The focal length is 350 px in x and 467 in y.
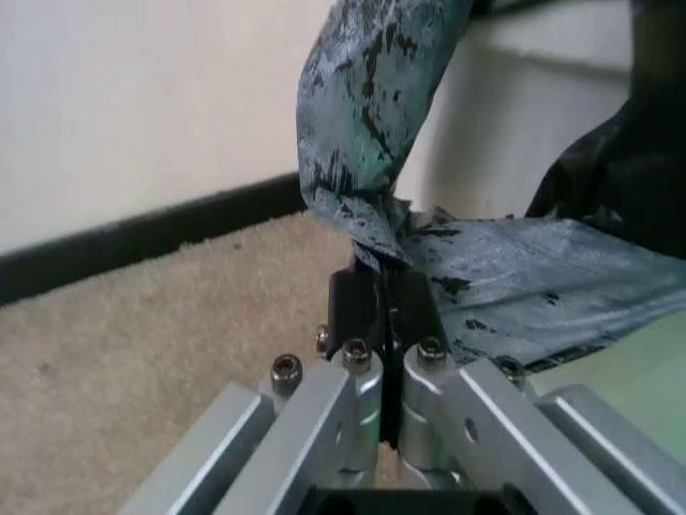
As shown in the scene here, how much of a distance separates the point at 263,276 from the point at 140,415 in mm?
179

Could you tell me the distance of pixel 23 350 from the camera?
1.285ft

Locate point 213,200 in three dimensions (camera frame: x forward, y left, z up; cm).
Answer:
(48.5, 17.9, 6.2)

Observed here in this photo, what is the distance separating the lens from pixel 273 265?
1.528 feet

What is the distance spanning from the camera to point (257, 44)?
42.5 centimetres

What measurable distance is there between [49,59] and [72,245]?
0.560 feet

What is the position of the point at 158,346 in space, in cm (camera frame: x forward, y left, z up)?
(38.8, 20.6, -7.3)

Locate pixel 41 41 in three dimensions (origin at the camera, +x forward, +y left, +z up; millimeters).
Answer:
(356, 310, 168)

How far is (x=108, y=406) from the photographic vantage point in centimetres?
33.9

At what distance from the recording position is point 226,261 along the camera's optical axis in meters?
0.474

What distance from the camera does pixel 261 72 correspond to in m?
0.439

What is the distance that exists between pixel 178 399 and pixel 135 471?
2.30 inches

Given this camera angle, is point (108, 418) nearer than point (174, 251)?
Yes

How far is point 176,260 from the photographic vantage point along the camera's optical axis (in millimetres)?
480

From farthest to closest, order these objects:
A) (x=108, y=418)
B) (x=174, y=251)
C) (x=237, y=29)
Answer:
(x=174, y=251) > (x=237, y=29) > (x=108, y=418)

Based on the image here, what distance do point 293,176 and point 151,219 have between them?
0.649 ft

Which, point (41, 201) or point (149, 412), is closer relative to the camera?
point (149, 412)

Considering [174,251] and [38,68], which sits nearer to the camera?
[38,68]

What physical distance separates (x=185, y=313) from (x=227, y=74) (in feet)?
0.738

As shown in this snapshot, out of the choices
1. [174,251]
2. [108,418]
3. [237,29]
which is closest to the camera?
[108,418]

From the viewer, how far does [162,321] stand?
412 millimetres

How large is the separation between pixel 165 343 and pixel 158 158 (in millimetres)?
179

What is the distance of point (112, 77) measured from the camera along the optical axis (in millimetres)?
388
